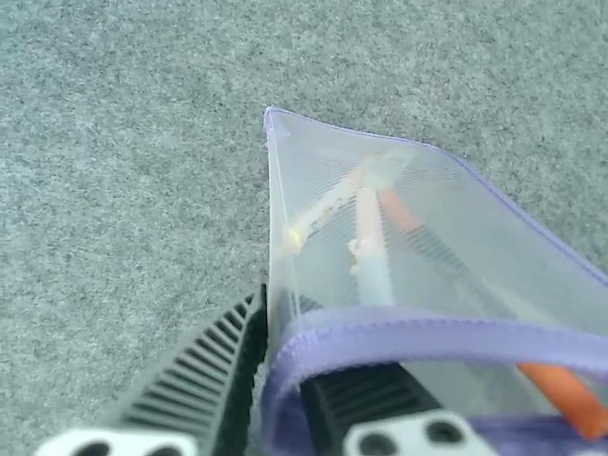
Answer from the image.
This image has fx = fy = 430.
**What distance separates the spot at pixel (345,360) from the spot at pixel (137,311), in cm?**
Around 19.0 centimetres, point to point.

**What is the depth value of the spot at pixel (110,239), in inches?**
I'd estimate 10.0 inches.

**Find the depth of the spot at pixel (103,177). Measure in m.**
0.257 metres from the camera.

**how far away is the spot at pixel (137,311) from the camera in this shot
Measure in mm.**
Estimated at 250 millimetres.

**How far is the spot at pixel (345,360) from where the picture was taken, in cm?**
Close to 9.2 centimetres.

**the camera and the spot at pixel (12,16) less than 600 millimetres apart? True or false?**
true

